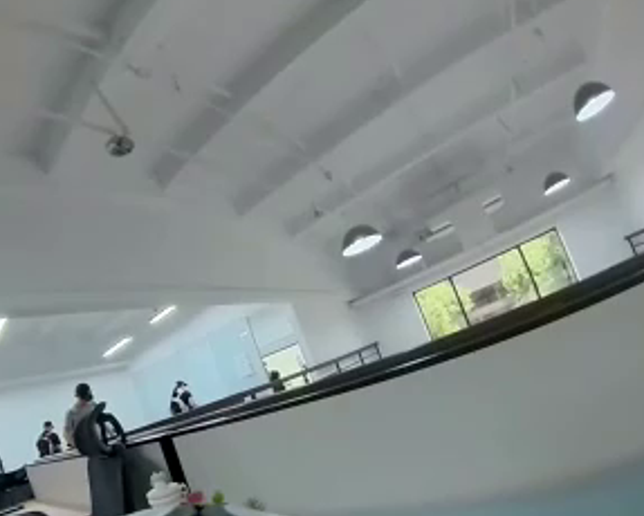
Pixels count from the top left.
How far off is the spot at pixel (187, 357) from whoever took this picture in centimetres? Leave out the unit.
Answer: 458
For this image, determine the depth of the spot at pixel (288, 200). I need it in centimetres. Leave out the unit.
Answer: 522
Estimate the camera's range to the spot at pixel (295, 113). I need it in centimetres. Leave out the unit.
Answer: 388
